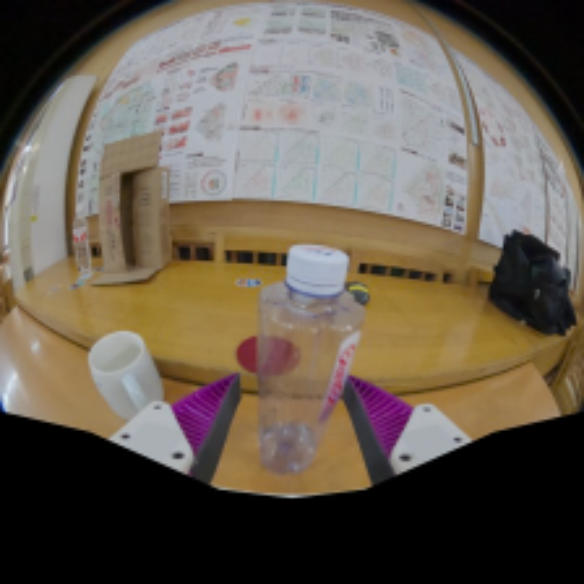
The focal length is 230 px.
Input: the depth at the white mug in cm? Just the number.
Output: 22.7
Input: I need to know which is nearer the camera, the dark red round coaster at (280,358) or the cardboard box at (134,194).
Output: dark red round coaster
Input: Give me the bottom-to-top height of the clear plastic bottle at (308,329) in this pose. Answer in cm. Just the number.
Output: 18.2
